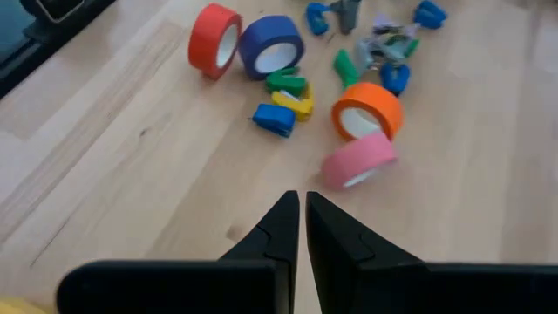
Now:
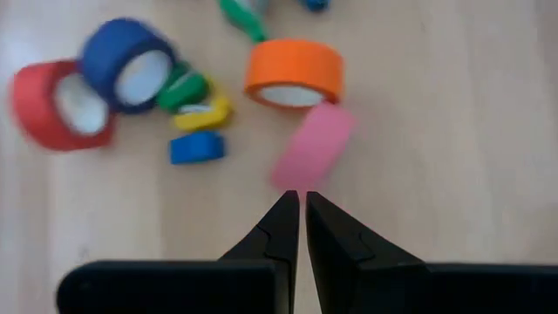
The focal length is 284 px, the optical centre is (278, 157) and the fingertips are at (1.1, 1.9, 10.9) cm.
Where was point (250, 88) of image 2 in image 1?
[337, 104]
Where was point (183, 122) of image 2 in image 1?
[278, 98]
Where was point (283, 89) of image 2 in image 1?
[355, 115]
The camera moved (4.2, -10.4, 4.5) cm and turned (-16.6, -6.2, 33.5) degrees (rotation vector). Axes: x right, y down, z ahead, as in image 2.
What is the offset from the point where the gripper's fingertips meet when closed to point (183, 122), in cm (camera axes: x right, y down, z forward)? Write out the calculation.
In image 1: (278, 98)
Lens distortion: small
With the camera's turn undone = (278, 98) rotated by (16.6, 6.2, -33.5) degrees = (248, 11)
Shift in y = 11 - 122 = -111 px
Pixels from centre = 11 - 157 = -146 px
Depth = (focal length · move down - pixels from centre · move ahead) / shift = (284 · (-10.4) - (-146) · 4.5) / (-111) = (-2953.6 - (-657)) / (-111) = -2296.6 / (-111) = 20.7 cm
Right of the camera = (x - centre x) · depth / focal length = (183 - 278) · 20.7 / 284 = -6.9 cm
Down from the camera = (y - centre y) · depth / focal length = (122 - 157) · 20.7 / 284 = -2.6 cm
Offset = (right, down, depth) - fingertips = (-6.9, -2.6, 20.7) - (1.1, 1.9, 10.9) = (-8.0, -4.5, 9.8) cm
Would the fingertips close on that exact spot? no
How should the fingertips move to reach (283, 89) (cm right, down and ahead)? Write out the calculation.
In image 1: (355, 115)
Lens distortion: small
With the camera's turn undone = (355, 115) rotated by (16.6, 6.2, -33.5) degrees = (331, -26)
Shift in y = -26 - 89 = -115 px
Pixels from centre = -26 - 157 = -183 px
Depth = (focal length · move down - pixels from centre · move ahead) / shift = (284 · (-10.4) - (-183) · 4.5) / (-115) = (-2953.6 - (-823.5)) / (-115) = -2130.1 / (-115) = 18.5 cm
Right of the camera = (x - centre x) · depth / focal length = (283 - 278) · 18.5 / 284 = 0.3 cm
Down from the camera = (y - centre y) · depth / focal length = (89 - 157) · 18.5 / 284 = -4.4 cm
Offset = (right, down, depth) - fingertips = (0.3, -4.4, 18.5) - (1.1, 1.9, 10.9) = (-0.8, -6.3, 7.6) cm
Would the fingertips close on that exact spot? no
